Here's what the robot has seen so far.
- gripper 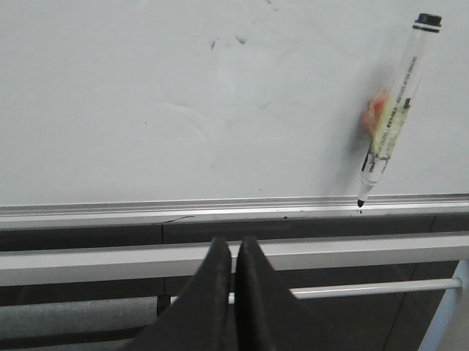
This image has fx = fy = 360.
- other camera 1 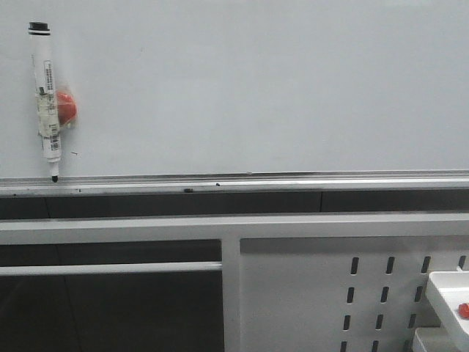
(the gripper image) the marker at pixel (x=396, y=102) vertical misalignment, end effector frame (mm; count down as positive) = -24
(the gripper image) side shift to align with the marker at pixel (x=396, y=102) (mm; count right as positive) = 108
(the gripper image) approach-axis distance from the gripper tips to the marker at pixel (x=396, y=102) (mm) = 138
